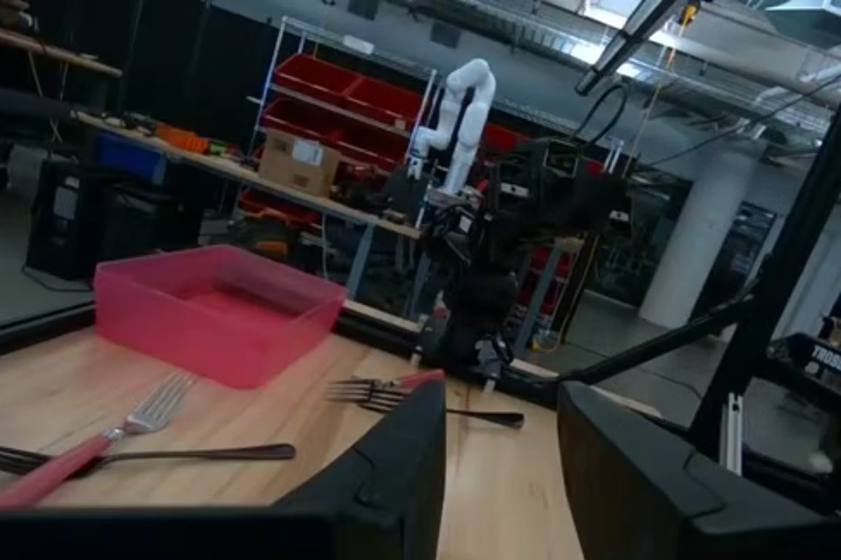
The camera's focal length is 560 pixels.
To aim at the red-handled fork seen at (x=152, y=414), where should the TCP go, across and up or down?

Left by 0.261 m; down by 0.171 m.

How far laterally do the gripper fingers have to travel to be aligned with the dark utensil seen at (x=9, y=459)?

Left by 0.290 m.

After a 0.1 m push forward along its pointing axis, is the end effector still shy of the red-handled fork seen at (x=152, y=414)? Answer yes or no.

Yes.

How far should the end effector advance along its axis to be level with the dark utensil seen at (x=9, y=459)?

0.191 m.

